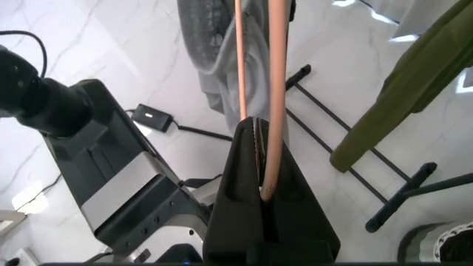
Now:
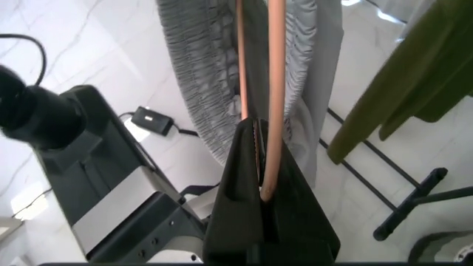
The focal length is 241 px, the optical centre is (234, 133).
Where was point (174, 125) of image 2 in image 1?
[173, 122]
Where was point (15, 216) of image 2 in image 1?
[18, 210]
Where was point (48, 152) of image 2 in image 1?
[58, 140]
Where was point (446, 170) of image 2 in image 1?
[435, 164]
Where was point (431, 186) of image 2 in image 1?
[421, 180]
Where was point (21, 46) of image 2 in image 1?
[24, 44]
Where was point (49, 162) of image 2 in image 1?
[59, 149]
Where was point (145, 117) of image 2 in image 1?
[146, 114]
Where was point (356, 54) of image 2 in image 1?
[350, 53]
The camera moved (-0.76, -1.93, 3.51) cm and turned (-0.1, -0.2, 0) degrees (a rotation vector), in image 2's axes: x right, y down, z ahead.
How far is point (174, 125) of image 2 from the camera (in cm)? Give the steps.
Match in image 1: (173, 122)
Lens distortion: small
Without the rotation = (173, 122) rotated by (0.1, 0.2, 0) degrees = (174, 122)
Parallax in y = 122 − 125 = -3 px, too small to triangulate
Depth by eye ≈ 120.6 cm
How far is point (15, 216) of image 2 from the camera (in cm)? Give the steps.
Match in image 1: (18, 210)
Lens distortion: too large to triangulate
Depth by eye ≈ 113.8 cm
